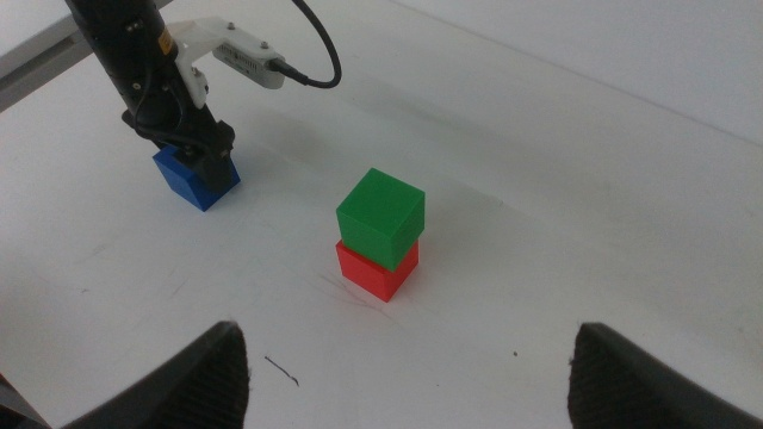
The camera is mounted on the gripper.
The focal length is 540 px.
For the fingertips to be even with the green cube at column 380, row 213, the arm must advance 0.279 m.
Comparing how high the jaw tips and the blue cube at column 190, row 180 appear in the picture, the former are lower.
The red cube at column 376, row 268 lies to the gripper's left.
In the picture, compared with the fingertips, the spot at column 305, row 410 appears lower.
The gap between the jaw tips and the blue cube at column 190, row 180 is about 0.439 m.
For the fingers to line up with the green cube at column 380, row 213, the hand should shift 0.008 m to the left.
